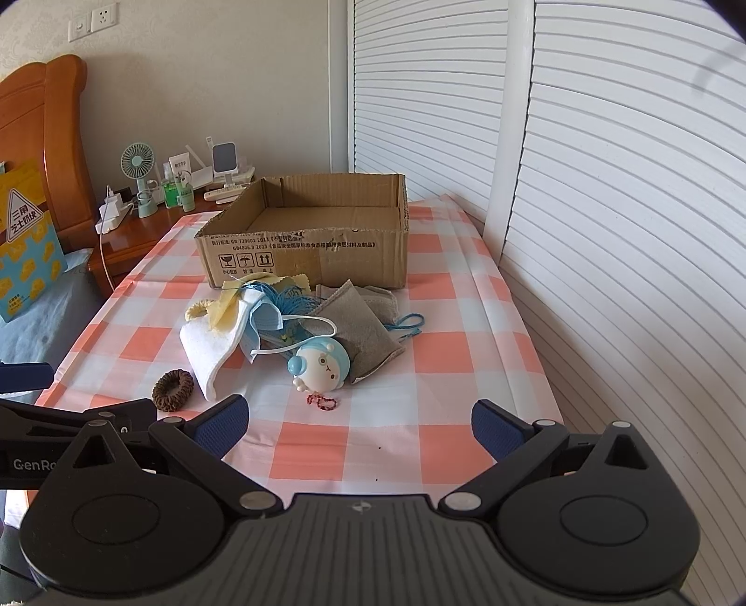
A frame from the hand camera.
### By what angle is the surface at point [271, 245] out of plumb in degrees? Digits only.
1

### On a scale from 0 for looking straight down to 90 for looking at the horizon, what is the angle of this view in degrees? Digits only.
52

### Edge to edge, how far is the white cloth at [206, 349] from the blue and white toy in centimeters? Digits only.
4.4

